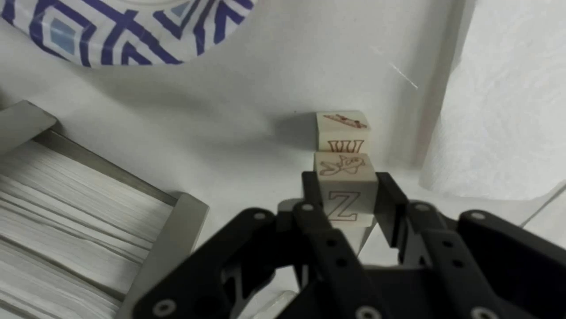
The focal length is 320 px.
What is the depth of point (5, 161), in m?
0.19
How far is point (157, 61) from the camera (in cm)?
15.8
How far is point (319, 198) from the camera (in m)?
0.14
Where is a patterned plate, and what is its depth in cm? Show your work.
Pixel: (123, 40)
Opposite edges: (25, 33), (231, 33)
Size in the image = 231 − 25 = 206 px
Actual size ≈ 9.5 cm
Distance = focal length × actual size ÷ size in the image = 320 × 9.5 ÷ 206 = 14.8 cm
